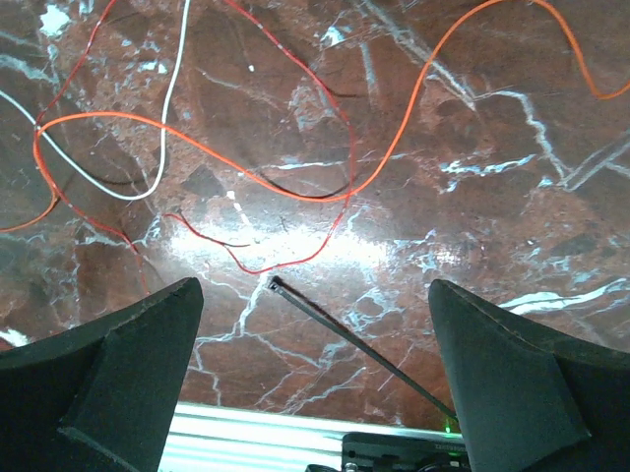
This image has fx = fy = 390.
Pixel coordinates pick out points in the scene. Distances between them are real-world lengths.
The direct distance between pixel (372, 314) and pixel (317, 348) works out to 58 millimeters.
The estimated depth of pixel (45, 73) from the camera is 248 millimeters.
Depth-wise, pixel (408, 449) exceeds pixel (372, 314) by 55 millimeters.
